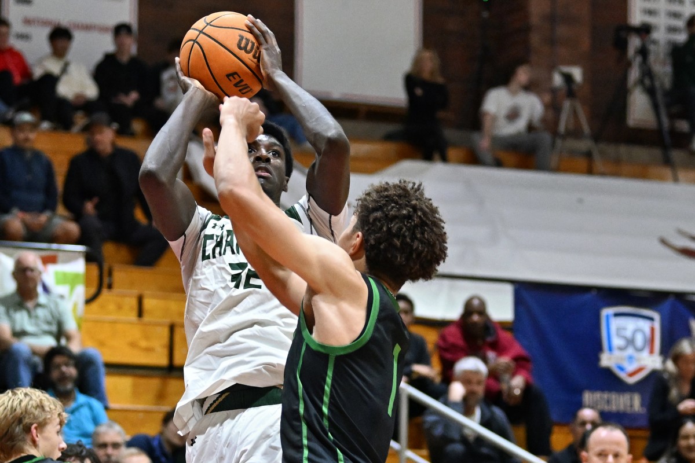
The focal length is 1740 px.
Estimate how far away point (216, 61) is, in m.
5.663
